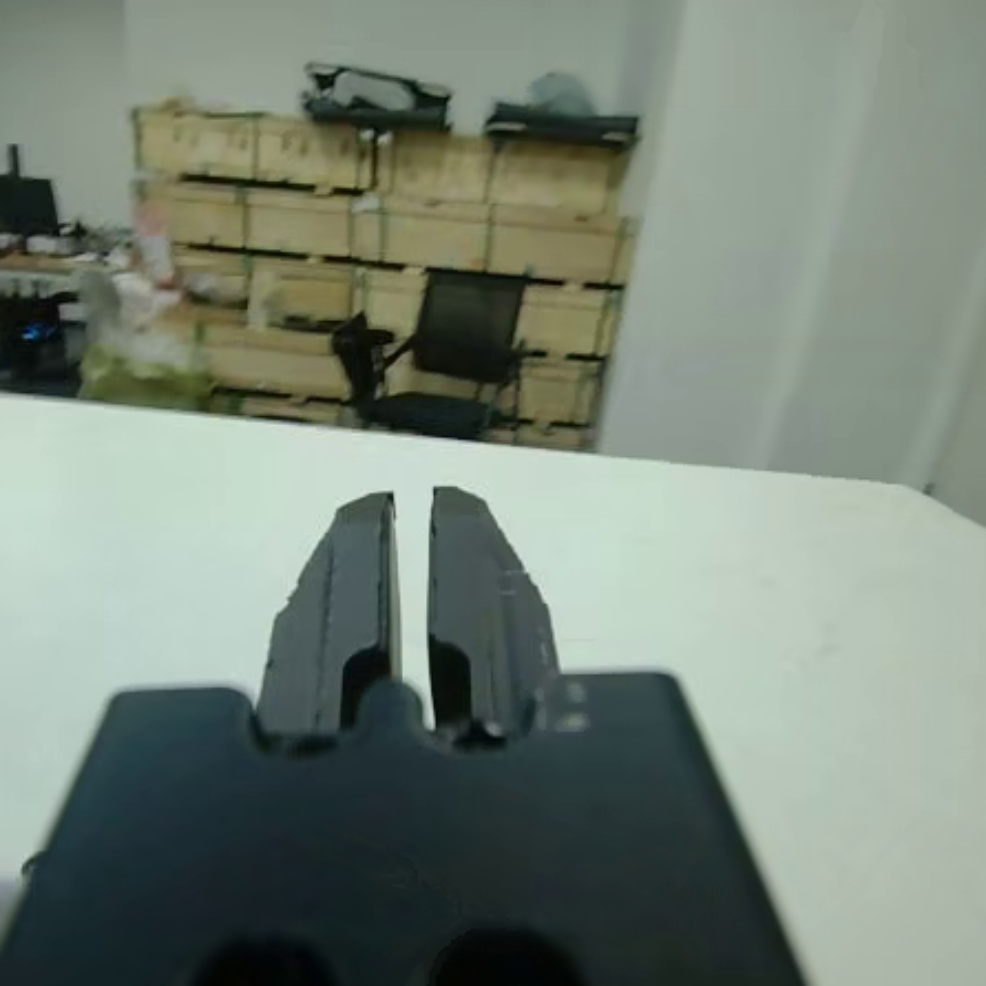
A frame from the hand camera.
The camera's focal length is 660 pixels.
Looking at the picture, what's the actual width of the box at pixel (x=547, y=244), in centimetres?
22.6 centimetres.

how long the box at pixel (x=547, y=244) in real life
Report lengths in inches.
17.5 inches.

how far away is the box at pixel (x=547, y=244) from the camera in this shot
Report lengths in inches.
91.3 inches.

